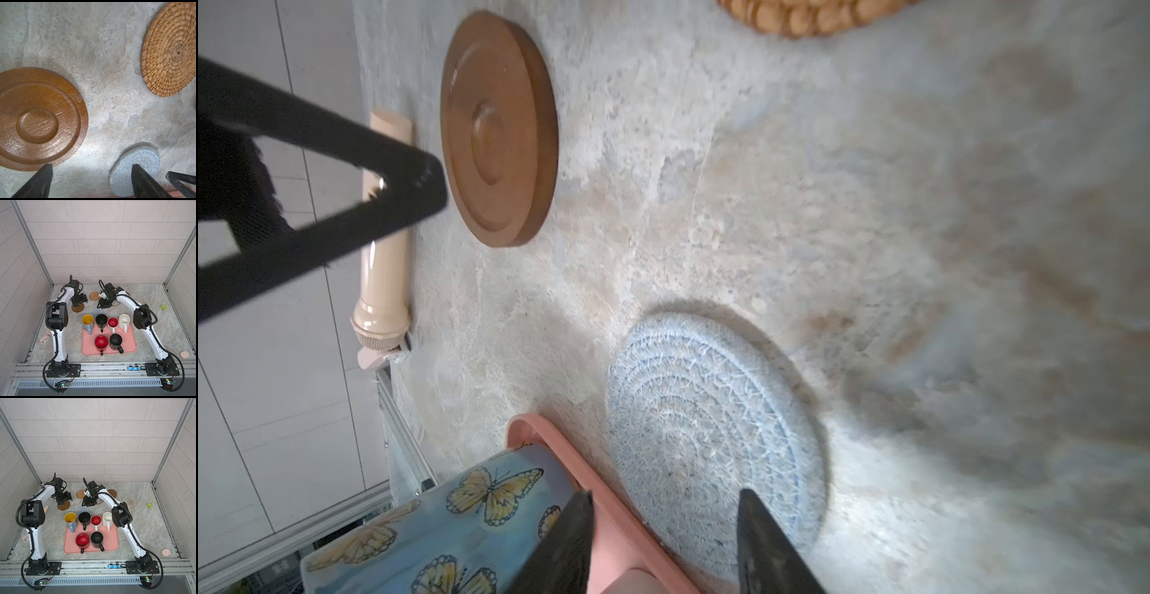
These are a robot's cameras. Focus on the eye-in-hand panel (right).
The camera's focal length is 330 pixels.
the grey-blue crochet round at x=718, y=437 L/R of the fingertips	right
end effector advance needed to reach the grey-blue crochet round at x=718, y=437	3.8 centimetres
